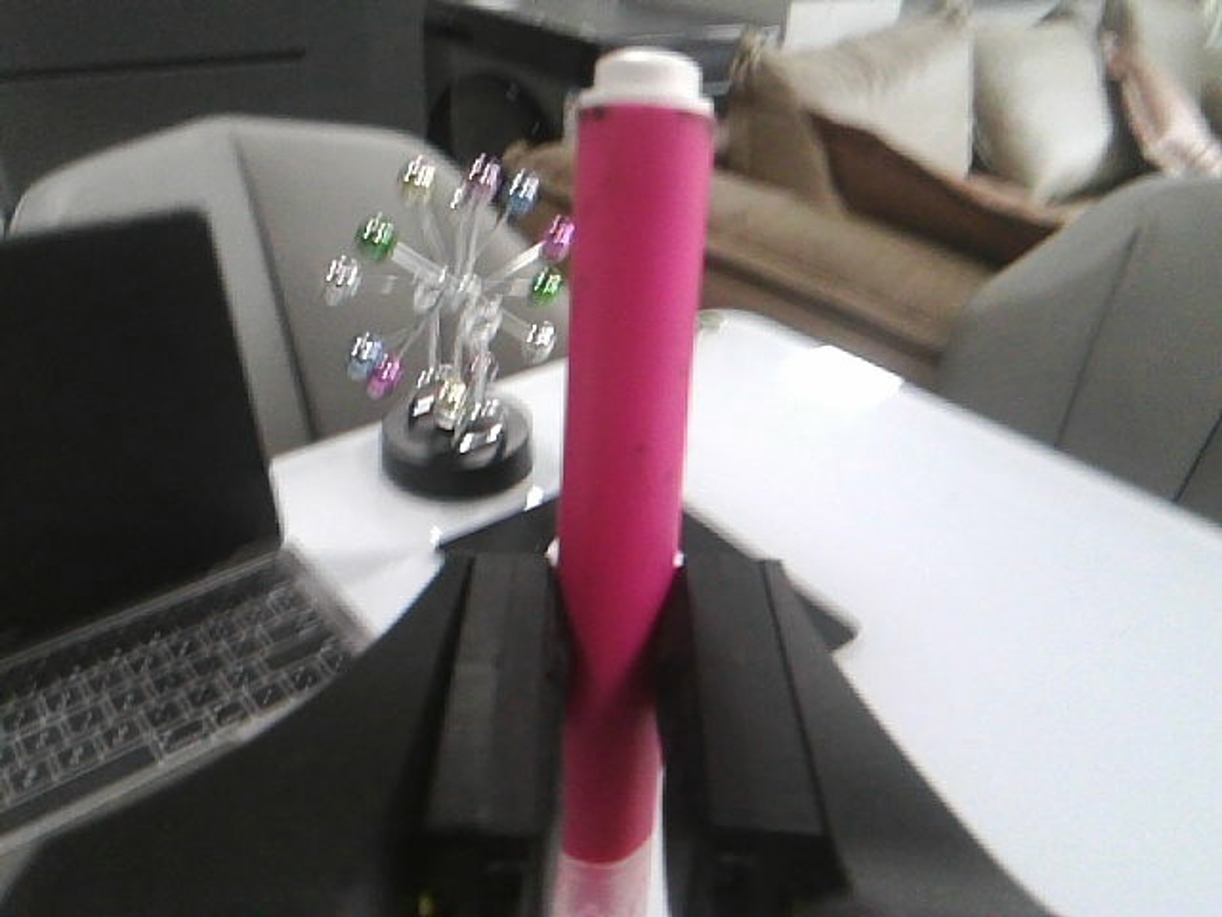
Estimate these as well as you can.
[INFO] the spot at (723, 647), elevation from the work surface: 0.309 metres
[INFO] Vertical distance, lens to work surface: 0.376 metres
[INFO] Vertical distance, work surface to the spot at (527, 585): 0.304 metres
